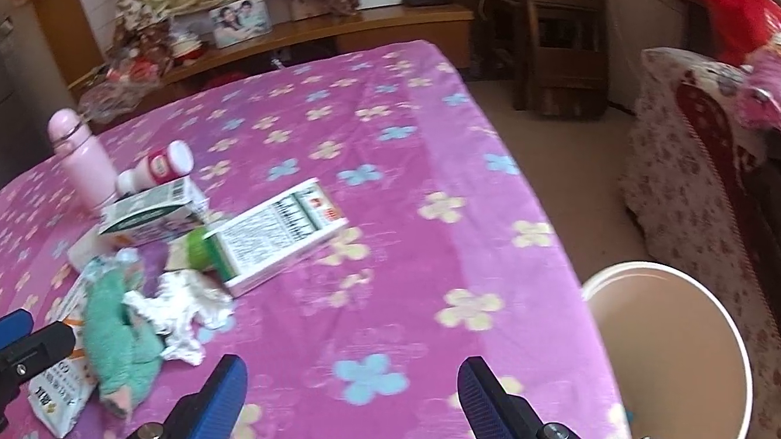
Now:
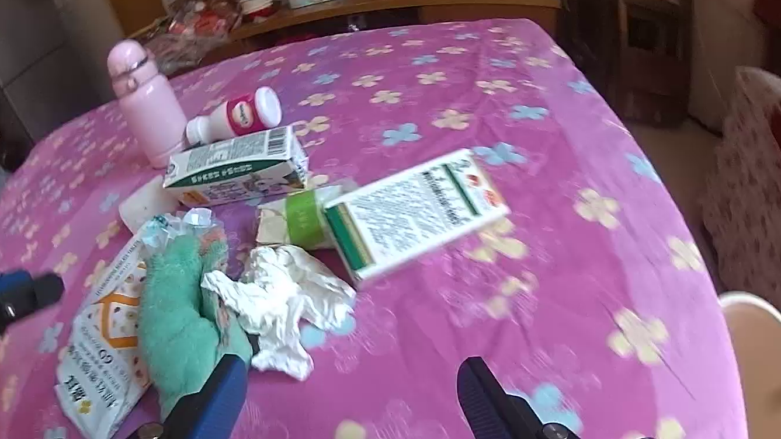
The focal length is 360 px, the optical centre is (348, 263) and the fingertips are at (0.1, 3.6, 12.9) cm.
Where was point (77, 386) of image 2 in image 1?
[44, 393]
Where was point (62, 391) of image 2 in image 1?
[33, 399]
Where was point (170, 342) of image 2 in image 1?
[102, 342]
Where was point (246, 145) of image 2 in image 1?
[156, 195]
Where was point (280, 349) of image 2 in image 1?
[181, 345]
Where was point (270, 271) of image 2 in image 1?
[172, 289]
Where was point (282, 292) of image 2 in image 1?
[180, 303]
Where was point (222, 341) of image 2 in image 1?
[138, 339]
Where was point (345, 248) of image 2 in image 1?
[220, 267]
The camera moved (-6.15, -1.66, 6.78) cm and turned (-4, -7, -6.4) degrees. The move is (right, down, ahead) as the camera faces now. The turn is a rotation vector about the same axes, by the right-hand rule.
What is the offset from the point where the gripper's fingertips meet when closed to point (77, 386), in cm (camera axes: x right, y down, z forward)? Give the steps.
Match in image 1: (44, 393)
Lens distortion: too large to triangulate
Estimated depth ≈ 19.3 cm
Right of the camera ≈ -19.5 cm
Down from the camera ≈ 8.9 cm
Offset = (right, down, depth) - fingertips = (-19.5, 8.9, 19.3) - (0.1, 3.6, 12.9) = (-19.6, 5.3, 6.4) cm
Between the fingers? no
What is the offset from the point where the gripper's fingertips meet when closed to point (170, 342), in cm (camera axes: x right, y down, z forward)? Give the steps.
Match in image 1: (102, 342)
Lens distortion: too large to triangulate
Estimated depth ≈ 15.9 cm
Right of the camera ≈ -8.8 cm
Down from the camera ≈ 3.9 cm
Offset = (right, down, depth) - fingertips = (-8.8, 3.9, 15.9) - (0.1, 3.6, 12.9) = (-8.9, 0.3, 3.0) cm
Between the fingers? no
